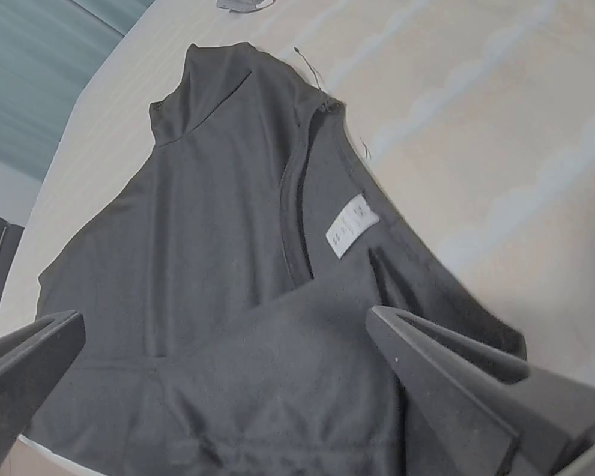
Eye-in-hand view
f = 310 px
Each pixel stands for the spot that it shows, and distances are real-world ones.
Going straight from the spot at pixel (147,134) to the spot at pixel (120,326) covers 278 mm.
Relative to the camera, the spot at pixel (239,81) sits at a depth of 282 mm.
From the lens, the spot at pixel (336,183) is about 196 mm away.
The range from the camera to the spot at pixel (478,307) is 132 mm.
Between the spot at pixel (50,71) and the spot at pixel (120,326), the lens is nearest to the spot at pixel (120,326).
